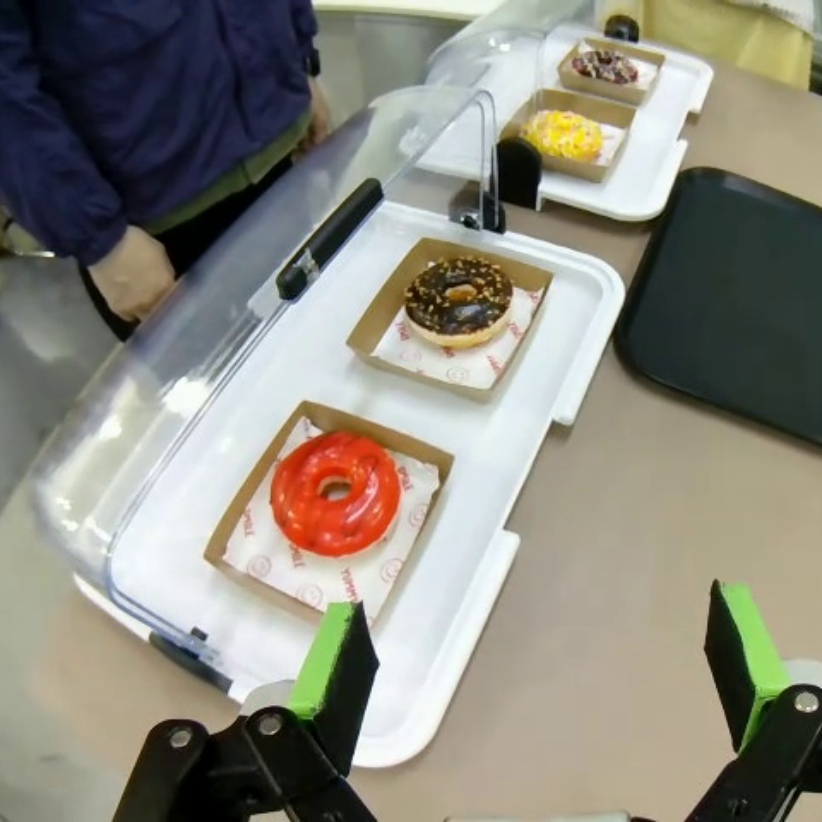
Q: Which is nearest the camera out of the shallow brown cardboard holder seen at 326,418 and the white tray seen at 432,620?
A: the white tray
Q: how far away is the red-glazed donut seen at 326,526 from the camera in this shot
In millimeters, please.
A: 399 millimeters
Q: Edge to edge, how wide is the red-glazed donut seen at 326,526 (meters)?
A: 0.091 meters
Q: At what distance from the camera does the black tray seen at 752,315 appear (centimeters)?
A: 55.6 centimeters
